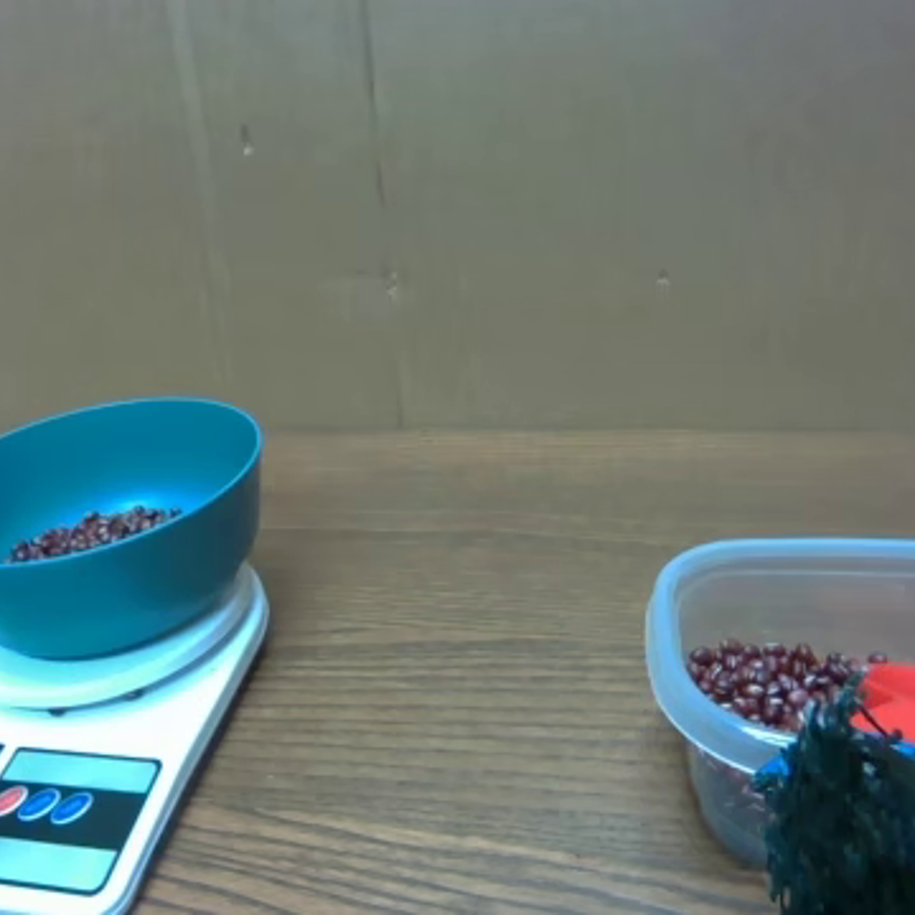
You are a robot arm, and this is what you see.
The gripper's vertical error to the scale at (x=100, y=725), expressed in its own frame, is 17.5 cm down.
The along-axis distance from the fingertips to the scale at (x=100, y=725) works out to 19.3 cm.
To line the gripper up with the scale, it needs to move 12.2 cm left.
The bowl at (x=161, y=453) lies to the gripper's left.
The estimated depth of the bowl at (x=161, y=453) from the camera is 46.4 cm.
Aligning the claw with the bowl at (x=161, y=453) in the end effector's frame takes 13.1 cm left and 12.1 cm down.
